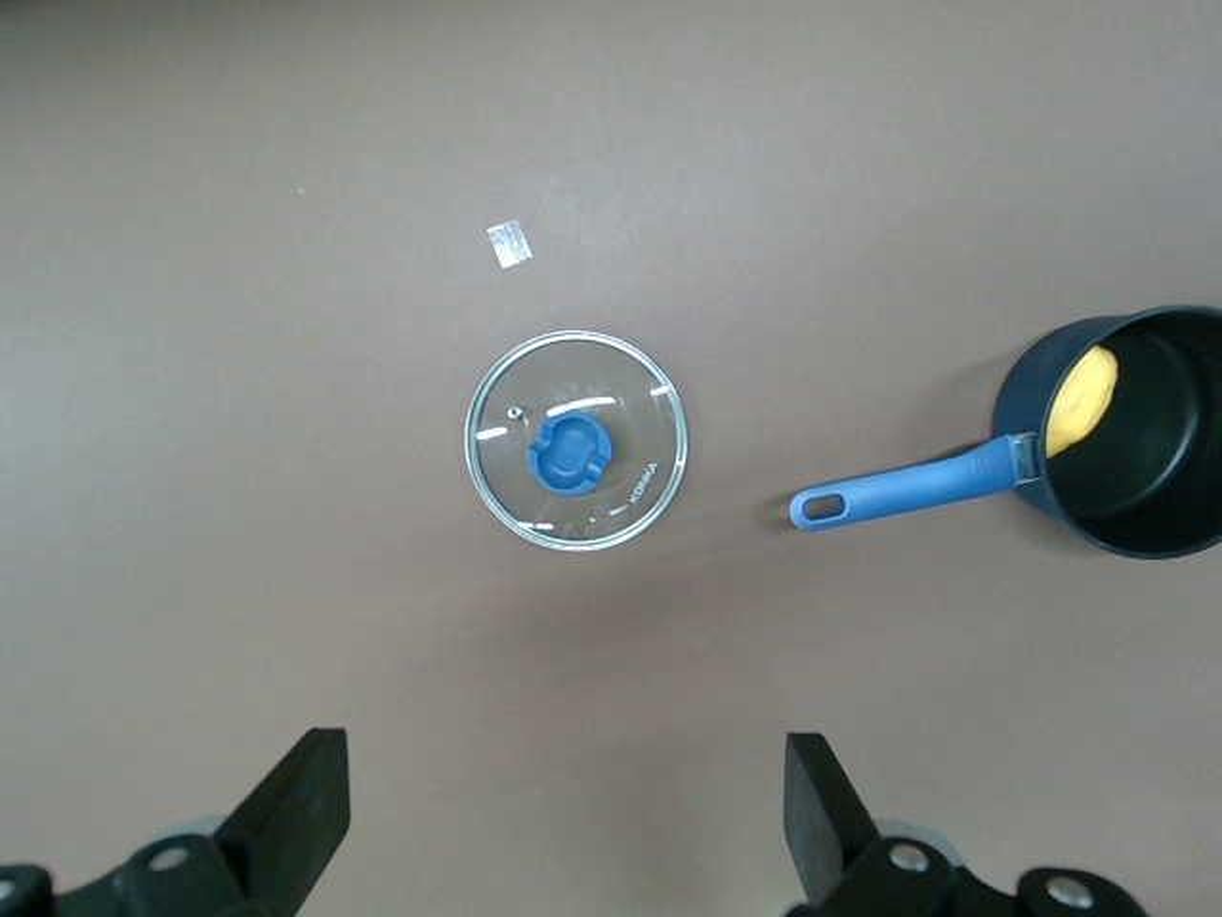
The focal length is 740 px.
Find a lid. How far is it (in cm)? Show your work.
Location: (575, 467)
Opposite edges: (466, 440), (686, 440)
Size in pixels = 686 - 466 = 220 px
Physical size: about 17.2 cm
Depth = focal length * physical size / size in pixels = 740 * 17.2 / 220 = 57.9 cm
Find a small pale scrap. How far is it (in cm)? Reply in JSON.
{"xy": [506, 245], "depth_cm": 55.3}
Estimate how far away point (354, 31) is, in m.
0.528
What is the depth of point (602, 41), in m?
0.525
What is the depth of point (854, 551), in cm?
59.1
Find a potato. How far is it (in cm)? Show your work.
Location: (1081, 398)
Opposite edges: (1055, 455), (1107, 351)
Size in pixels = sqrt((1107 - 1055)^2 + (455 - 351)^2) = 116 px
Physical size: about 8.1 cm
Depth = focal length * physical size / size in pixels = 740 * 8.1 / 116 = 51.7 cm
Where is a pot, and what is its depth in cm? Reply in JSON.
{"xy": [1146, 478], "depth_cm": 54.7}
